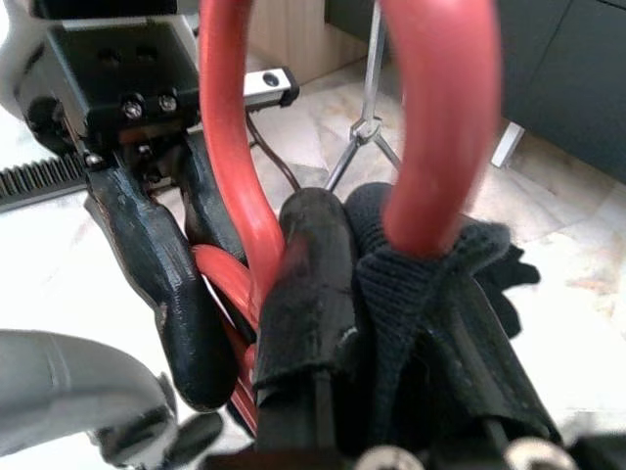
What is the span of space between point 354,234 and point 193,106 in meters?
0.076

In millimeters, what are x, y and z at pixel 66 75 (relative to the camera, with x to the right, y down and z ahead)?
(-67, -41, 106)

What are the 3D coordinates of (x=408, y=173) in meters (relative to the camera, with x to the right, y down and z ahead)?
(0.017, -0.010, 0.071)

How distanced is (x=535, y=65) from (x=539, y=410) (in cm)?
108.9

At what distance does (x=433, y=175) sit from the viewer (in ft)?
0.223

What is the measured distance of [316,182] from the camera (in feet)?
3.917

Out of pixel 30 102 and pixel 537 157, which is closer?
pixel 30 102

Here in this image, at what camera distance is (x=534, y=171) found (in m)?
1.233

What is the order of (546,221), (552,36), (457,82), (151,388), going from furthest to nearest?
(546,221) > (552,36) > (151,388) > (457,82)

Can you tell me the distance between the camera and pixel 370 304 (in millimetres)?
62

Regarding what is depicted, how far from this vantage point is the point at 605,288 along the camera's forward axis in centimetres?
99.3

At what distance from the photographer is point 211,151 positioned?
86 millimetres

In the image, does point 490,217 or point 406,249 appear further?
point 490,217

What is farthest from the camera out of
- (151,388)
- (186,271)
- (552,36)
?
(552,36)

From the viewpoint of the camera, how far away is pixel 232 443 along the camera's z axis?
76.0 cm

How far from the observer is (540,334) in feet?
3.024

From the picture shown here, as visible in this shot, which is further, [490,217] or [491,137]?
[490,217]

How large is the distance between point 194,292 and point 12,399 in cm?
31.1

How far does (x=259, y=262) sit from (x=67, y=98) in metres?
0.076

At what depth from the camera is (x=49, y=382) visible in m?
0.337

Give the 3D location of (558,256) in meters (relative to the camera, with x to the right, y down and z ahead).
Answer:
(0.645, 0.069, 1.046)

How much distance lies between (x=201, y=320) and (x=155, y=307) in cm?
1.3
